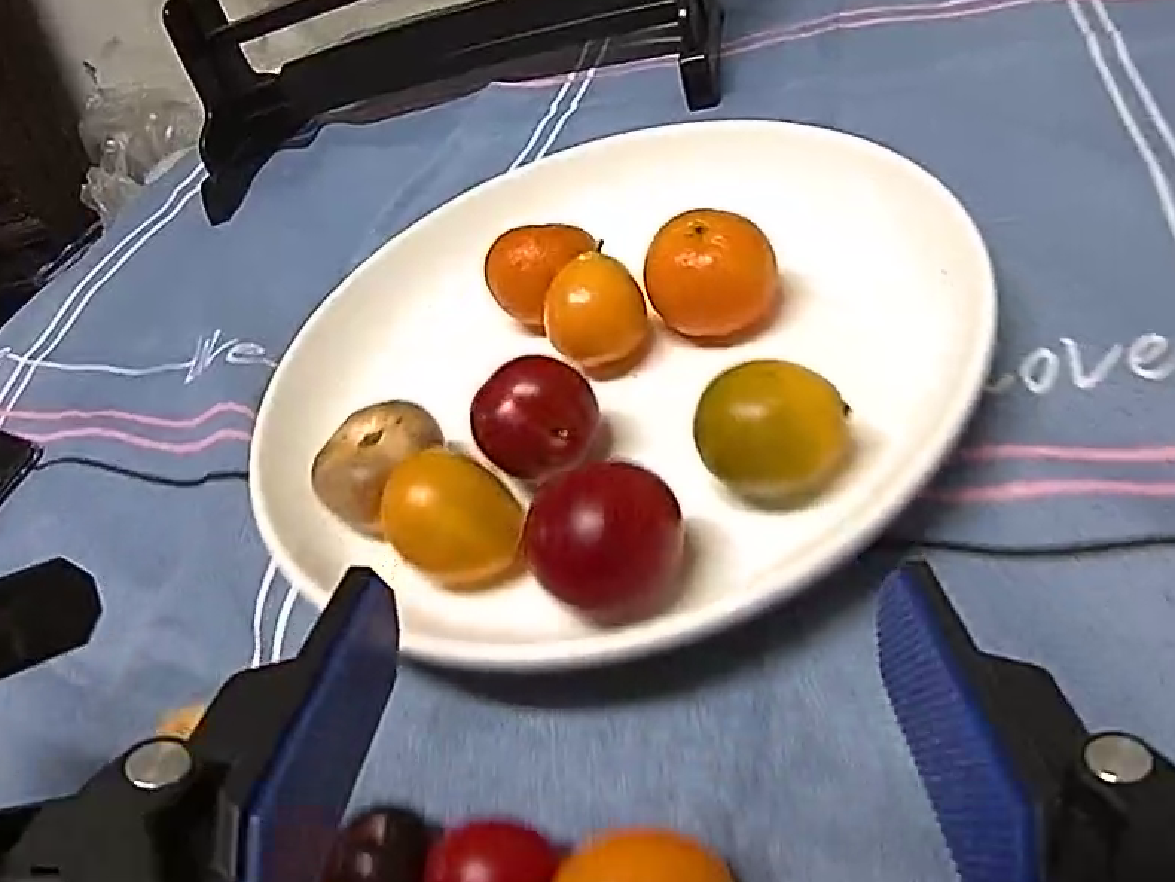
Can you tell whether the white plate at [882, 266] is farther from the camera or closer to it than the dark red fruit at [487, 870]?
A: closer
B: farther
B
which way does the small orange fruit at [710, 272] move in the image to get to the dark red fruit at [487, 870], up or down?
A: down
B: up
A
The white plate at [882, 266] stays where it is. Does the dark red fruit at [487, 870] need to be moved left or right to reach it?
A: right
B: left
A
Fingers open to 0.02 metres. Is the small orange fruit at [710, 272] too wide for them?
A: No
B: Yes
B
which way does the dark red fruit at [487, 870] need to move to get to the small orange fruit at [710, 272]? left or right?
A: right
B: left
A
